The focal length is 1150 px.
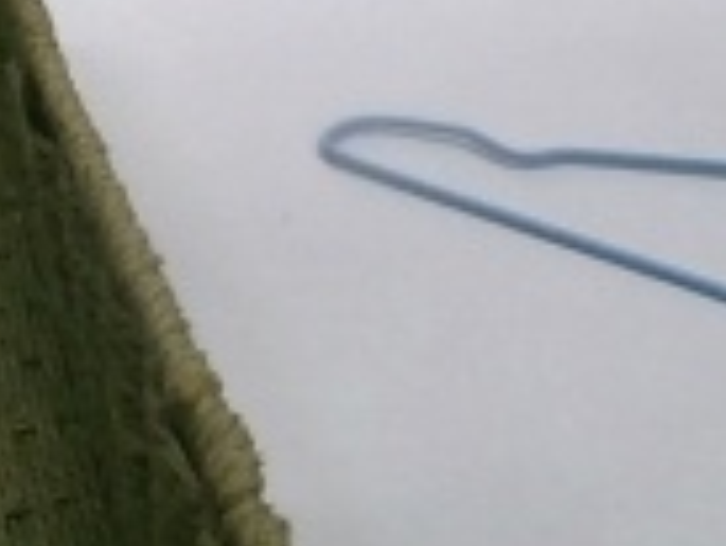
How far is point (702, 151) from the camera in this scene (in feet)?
1.434

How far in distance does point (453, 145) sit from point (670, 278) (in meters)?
0.096

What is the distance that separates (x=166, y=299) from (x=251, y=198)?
0.233 metres

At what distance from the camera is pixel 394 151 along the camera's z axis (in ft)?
1.353

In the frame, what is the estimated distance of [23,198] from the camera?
35.6 cm

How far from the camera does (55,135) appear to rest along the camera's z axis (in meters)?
0.194

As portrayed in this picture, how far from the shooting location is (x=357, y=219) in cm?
37.7

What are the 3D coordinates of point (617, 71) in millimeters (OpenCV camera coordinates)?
(107, -85, 481)

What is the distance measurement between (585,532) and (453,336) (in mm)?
73

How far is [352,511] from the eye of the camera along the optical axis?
11.18 inches

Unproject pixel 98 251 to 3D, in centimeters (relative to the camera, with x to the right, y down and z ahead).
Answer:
(-3.9, -0.3, 17.1)

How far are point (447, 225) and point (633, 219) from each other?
66 mm

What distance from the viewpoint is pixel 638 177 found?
41.9cm

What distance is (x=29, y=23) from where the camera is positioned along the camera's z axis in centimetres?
21.0

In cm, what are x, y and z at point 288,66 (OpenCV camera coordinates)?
(-3.0, -8.2, 45.2)

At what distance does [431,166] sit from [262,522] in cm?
29.4

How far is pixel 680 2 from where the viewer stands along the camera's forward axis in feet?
1.782
